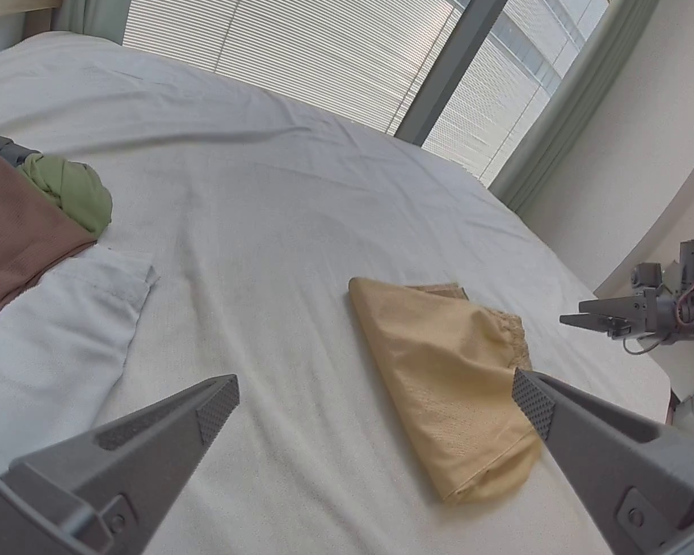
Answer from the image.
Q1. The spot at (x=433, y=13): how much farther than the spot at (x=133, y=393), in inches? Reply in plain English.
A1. It's 30 inches deeper.

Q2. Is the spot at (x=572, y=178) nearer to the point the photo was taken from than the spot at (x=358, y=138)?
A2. no

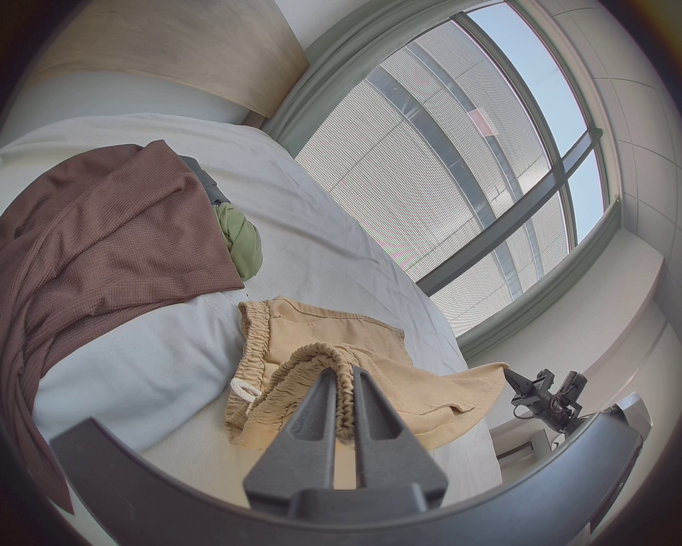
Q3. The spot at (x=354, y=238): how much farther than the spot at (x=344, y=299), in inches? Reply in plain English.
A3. It's 15 inches deeper.

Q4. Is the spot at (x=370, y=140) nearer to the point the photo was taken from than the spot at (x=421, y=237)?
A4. yes

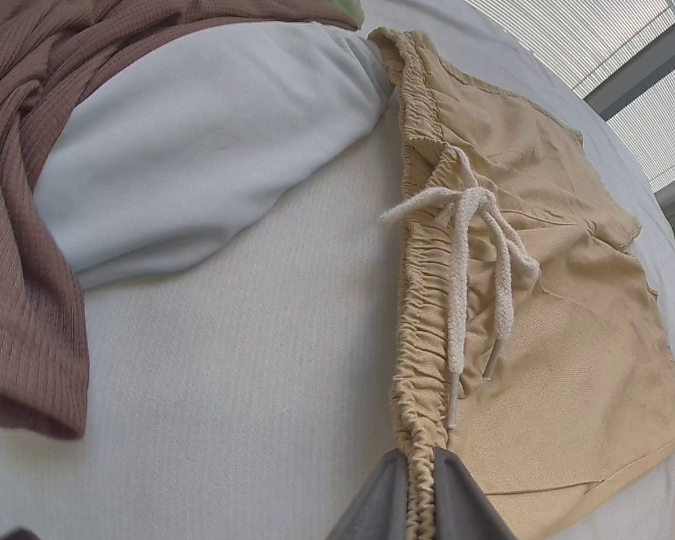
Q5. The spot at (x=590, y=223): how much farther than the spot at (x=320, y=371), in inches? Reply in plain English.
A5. It's 4 inches deeper.

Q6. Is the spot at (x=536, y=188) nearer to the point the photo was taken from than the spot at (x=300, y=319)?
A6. no

